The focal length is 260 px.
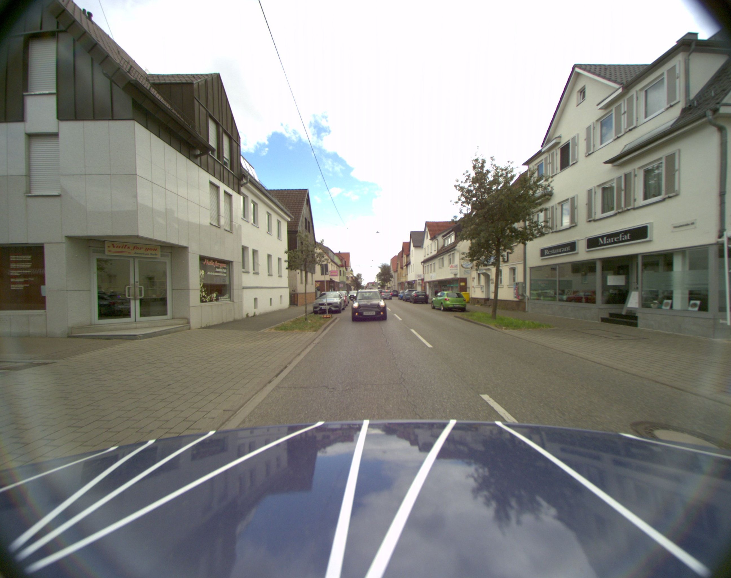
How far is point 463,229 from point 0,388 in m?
13.8

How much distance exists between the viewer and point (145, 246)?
27.0ft

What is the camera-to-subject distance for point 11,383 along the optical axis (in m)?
4.44

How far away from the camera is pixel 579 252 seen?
1136cm

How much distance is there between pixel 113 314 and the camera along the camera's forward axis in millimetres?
10837

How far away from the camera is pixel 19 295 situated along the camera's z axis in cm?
748

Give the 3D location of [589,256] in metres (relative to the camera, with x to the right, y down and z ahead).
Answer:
(9.48, -1.49, 10.92)

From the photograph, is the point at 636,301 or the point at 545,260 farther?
the point at 545,260

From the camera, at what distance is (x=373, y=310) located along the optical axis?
40.4 ft

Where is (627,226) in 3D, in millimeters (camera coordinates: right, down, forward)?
(9473, -2383, 9349)

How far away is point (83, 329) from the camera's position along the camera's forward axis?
7.60 meters

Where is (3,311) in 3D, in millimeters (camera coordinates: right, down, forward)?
(-10663, 584, 7524)

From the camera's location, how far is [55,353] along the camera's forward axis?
6.27 metres

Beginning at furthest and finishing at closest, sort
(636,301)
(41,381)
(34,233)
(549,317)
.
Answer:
(549,317) > (636,301) > (34,233) > (41,381)

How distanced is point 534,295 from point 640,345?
783 cm

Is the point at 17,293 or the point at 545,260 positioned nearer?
the point at 17,293

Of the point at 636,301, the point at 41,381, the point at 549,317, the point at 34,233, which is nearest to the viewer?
the point at 41,381

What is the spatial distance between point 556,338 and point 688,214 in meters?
5.09

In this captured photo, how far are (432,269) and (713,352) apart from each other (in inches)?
1231

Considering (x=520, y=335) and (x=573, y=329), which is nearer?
(x=520, y=335)

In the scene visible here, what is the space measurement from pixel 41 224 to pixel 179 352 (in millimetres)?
5334

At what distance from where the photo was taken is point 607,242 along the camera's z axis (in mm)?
10048

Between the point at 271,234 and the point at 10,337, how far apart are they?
1190 centimetres
